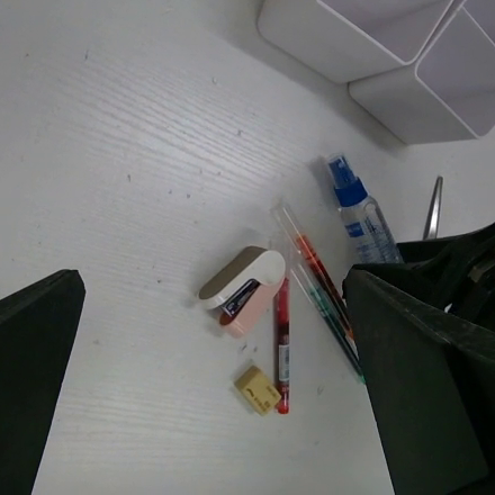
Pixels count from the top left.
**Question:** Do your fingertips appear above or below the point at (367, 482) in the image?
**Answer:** above

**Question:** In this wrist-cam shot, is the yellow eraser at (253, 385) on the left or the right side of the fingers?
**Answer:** right

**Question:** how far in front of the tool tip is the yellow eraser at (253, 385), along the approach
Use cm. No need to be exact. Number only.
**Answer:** 4

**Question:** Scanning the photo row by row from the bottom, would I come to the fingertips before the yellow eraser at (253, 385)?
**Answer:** no

